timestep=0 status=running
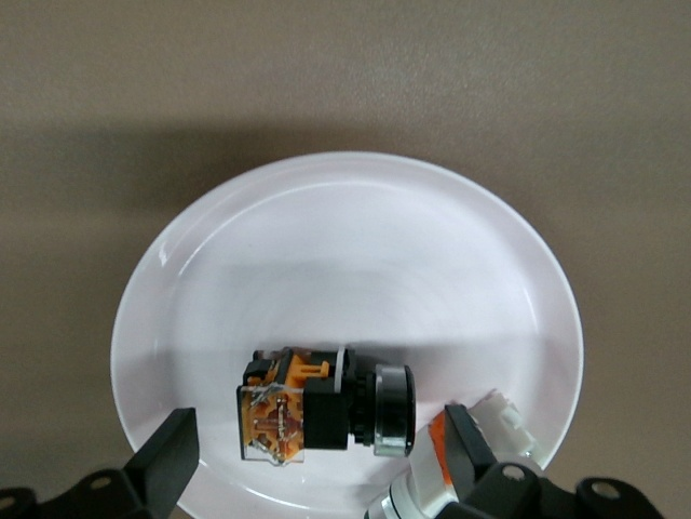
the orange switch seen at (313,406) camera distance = 153 mm.
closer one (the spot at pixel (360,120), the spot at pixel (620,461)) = The spot at pixel (360,120).
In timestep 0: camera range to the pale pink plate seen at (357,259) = 167 mm.
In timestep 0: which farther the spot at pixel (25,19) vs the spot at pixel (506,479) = The spot at pixel (25,19).
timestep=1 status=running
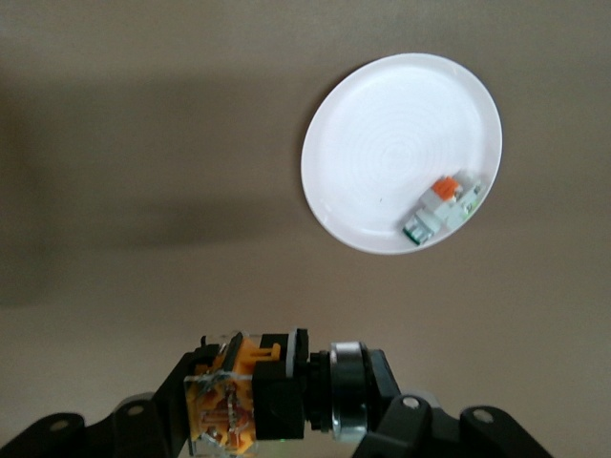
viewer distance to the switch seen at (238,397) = 123 mm.
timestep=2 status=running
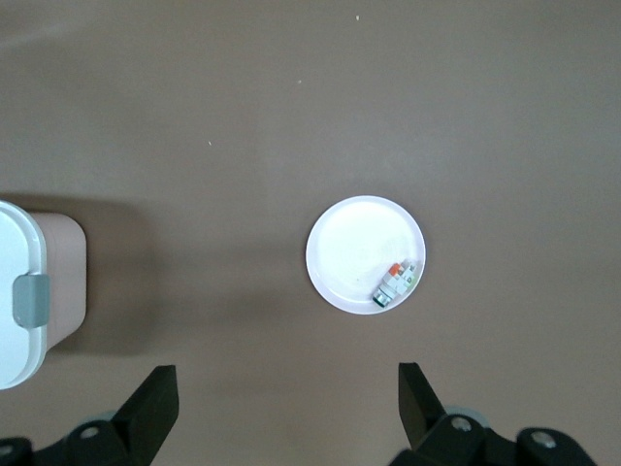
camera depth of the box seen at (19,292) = 452 mm.
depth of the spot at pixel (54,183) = 594 mm.
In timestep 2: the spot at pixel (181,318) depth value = 611 mm.
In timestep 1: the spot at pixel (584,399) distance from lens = 522 mm.
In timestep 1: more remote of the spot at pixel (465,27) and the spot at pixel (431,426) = The spot at pixel (465,27).
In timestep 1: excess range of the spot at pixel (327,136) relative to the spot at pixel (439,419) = 225 mm.
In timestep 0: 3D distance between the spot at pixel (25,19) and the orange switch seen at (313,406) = 167 mm.
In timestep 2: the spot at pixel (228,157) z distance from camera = 587 mm.
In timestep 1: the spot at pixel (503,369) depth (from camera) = 485 mm.
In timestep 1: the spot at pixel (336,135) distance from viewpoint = 335 mm.
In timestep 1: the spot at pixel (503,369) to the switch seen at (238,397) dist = 477 mm.
